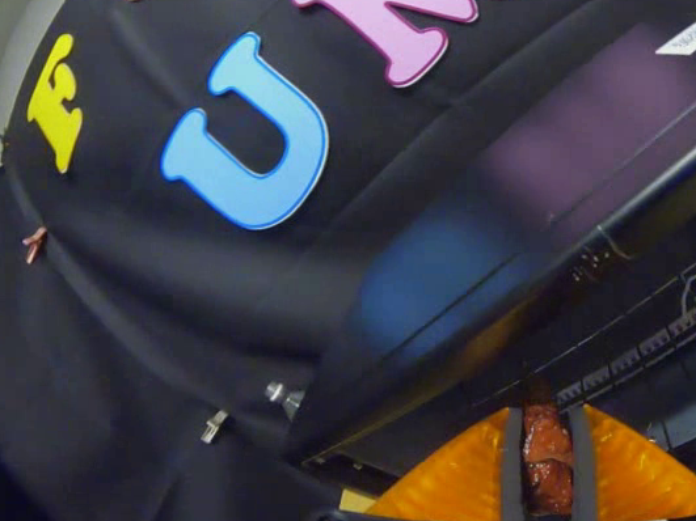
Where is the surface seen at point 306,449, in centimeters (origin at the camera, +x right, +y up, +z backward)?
(-3.0, -10.2, -19.2)

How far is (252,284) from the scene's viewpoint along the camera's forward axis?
825mm

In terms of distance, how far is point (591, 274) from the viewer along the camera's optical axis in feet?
0.284

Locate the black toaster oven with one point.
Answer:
[610, 182]

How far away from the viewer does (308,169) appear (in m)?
0.696

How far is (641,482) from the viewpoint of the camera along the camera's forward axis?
0.071m

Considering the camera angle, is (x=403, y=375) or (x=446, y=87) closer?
(x=403, y=375)

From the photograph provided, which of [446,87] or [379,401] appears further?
[446,87]

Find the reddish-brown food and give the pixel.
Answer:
[551, 473]

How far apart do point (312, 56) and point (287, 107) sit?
10.0 cm

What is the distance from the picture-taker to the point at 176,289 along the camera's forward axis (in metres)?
0.888

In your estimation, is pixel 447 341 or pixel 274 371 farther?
pixel 274 371

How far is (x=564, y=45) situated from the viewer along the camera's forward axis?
0.476 m

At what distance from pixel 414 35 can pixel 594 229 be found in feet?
1.934

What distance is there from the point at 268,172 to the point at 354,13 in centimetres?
32.1

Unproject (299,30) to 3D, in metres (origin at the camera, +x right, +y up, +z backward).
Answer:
(-0.119, 0.401, -0.599)

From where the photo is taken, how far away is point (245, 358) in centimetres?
91.7

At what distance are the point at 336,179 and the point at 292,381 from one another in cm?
50.4

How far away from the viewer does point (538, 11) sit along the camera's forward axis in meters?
0.467
